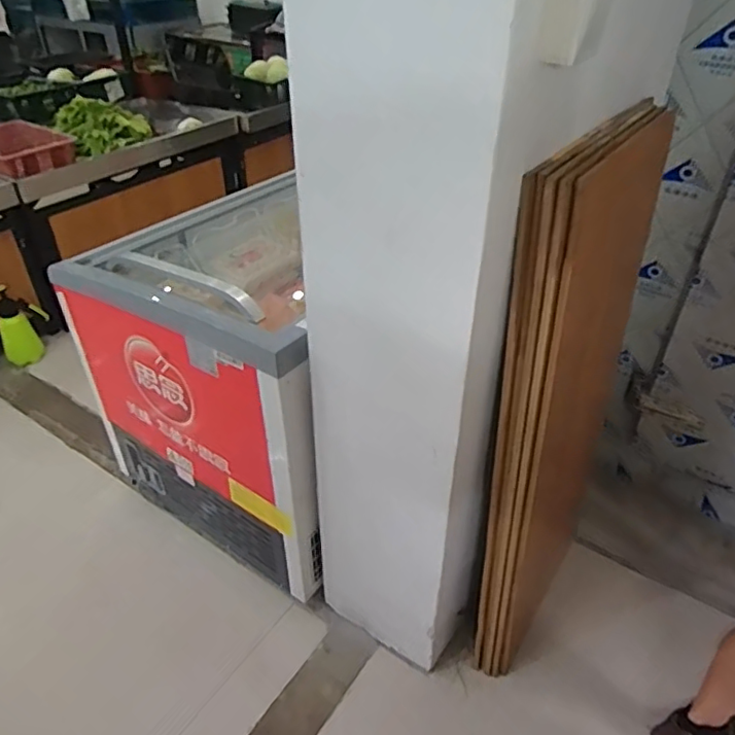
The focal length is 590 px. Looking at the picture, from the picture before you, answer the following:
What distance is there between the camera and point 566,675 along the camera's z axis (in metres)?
1.460

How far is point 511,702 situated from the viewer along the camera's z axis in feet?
4.703

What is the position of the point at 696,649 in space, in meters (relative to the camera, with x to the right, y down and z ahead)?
(0.783, 0.670, 1.397)

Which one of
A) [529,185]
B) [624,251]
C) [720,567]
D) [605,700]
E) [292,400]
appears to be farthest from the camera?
[720,567]

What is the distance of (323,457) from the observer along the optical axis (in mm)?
1294

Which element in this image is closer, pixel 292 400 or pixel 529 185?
pixel 529 185

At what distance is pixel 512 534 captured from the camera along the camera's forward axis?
118.6 centimetres

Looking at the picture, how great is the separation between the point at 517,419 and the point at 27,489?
188.3cm

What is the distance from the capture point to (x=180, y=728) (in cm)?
137.0

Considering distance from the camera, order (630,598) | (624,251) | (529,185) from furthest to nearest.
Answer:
(630,598) → (624,251) → (529,185)

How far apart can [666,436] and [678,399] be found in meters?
0.133

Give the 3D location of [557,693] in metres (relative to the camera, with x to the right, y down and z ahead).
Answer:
(0.465, 0.797, 1.436)

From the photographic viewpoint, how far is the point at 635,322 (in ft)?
5.687

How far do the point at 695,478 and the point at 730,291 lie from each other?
0.617m

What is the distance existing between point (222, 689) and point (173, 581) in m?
0.400

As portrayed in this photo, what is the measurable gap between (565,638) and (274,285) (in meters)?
1.249

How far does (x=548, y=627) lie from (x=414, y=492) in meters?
0.677

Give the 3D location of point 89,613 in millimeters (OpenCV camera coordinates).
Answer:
(-794, 700, 1673)

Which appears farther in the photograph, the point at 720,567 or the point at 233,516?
the point at 720,567

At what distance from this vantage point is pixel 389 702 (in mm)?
1441

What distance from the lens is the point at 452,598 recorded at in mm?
1422

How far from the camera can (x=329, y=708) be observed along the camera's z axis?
4.610 ft
